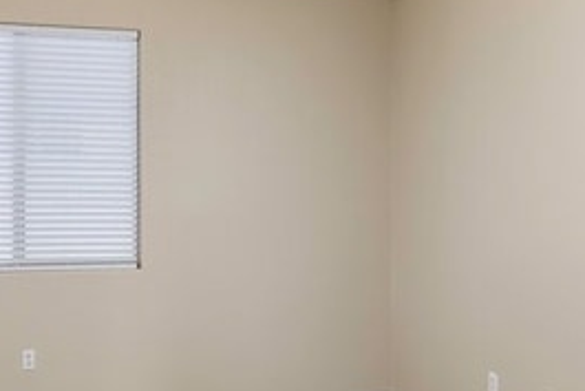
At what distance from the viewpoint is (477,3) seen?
12.3 ft

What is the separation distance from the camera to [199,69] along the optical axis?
417cm

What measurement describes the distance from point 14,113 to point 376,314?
2657 mm

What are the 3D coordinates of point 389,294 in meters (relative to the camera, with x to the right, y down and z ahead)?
(0.62, 0.67, 4.64)

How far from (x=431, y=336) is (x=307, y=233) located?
98 cm

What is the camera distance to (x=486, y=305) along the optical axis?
12.2 feet

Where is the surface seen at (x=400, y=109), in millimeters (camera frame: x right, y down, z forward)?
(678, -560, 4517)

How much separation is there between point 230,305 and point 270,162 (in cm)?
95

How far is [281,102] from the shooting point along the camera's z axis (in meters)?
4.38

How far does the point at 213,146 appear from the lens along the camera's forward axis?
421 cm

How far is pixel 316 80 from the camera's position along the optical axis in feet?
14.6

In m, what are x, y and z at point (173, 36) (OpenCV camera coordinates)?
(-0.75, -0.98, 4.11)

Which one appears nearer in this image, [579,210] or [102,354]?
[579,210]

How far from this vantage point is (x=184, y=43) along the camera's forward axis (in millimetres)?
4134

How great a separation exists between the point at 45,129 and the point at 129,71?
0.62m

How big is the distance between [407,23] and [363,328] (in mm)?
2004

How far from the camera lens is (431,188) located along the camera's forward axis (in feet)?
13.8

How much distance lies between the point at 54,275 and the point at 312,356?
1.74 meters

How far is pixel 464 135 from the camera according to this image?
387cm

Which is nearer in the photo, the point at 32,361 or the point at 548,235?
the point at 548,235

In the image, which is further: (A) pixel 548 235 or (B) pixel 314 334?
(B) pixel 314 334
